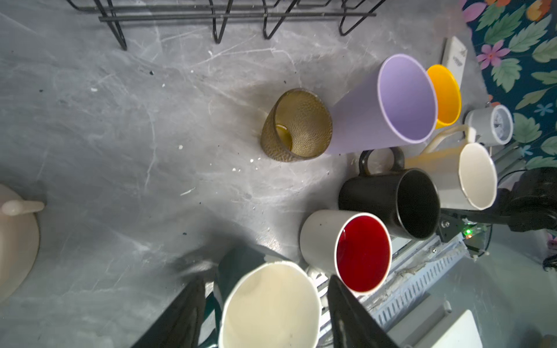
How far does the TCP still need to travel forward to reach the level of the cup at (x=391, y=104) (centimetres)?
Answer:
19.0 cm
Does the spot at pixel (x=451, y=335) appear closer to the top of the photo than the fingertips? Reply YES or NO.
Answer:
NO
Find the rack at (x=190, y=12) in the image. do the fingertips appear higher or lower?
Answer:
Lower
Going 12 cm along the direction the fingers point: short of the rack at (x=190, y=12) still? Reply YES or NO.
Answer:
YES
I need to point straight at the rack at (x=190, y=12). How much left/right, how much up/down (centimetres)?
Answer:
Left by 9.7 cm, up by 15.4 cm
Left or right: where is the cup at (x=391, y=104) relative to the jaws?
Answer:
Right
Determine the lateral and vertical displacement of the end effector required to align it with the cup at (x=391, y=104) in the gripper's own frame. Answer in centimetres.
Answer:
Right by 15.9 cm, up by 5.4 cm
